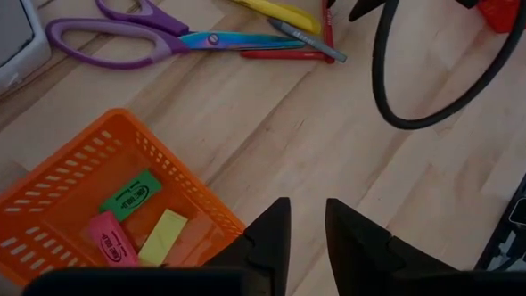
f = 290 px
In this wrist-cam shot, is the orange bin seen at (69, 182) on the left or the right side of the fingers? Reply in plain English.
To reach the orange bin seen at (69, 182), the hand has to go left.
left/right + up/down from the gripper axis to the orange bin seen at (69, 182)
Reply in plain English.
To line the gripper up with the orange bin seen at (69, 182) in its own frame, it should move 0.168 meters left and 0.030 meters down.
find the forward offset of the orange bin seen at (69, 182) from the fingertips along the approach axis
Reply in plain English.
Depth-wise, along the approach, the orange bin seen at (69, 182) lies in front of the fingers by 0.096 meters.
